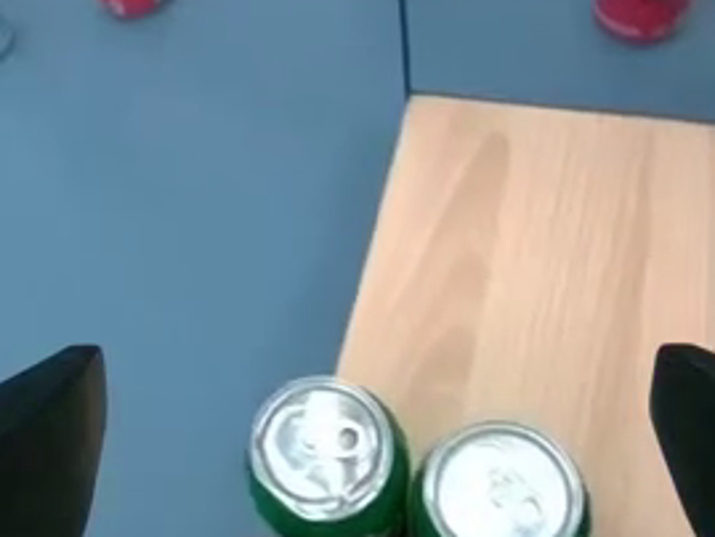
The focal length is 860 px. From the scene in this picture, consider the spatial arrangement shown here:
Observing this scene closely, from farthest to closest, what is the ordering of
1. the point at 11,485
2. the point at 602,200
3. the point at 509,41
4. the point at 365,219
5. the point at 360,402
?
the point at 509,41, the point at 365,219, the point at 602,200, the point at 360,402, the point at 11,485

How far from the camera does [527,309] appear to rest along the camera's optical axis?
18.70 inches

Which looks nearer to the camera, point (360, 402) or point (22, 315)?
point (360, 402)

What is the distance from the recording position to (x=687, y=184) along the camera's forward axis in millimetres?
506

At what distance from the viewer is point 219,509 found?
1.576 ft

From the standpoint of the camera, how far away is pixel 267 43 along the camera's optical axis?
66.9cm

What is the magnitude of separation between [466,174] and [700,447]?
1.427ft

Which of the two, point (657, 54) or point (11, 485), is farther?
point (657, 54)

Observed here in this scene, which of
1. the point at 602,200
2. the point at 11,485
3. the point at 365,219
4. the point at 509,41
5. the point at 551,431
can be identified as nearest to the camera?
the point at 11,485

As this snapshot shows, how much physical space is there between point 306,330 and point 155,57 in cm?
28.3

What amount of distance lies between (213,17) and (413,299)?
338mm

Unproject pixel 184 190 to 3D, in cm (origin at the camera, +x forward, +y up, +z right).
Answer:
(60.2, 5.6, -12.3)

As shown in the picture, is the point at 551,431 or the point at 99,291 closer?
the point at 551,431

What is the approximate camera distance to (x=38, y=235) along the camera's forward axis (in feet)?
1.950

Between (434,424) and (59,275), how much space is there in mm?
284

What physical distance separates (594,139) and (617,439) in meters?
0.188

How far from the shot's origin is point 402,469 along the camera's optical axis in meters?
0.324

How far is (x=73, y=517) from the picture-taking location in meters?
0.095

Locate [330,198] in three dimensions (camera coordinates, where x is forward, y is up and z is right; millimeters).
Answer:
(585, 48, -19)

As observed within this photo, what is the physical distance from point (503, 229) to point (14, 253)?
33.5 cm

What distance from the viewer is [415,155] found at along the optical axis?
21.16 inches

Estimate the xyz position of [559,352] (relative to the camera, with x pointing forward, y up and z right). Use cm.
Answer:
(46.0, -4.3, 10.5)

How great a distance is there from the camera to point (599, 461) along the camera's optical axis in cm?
42.9
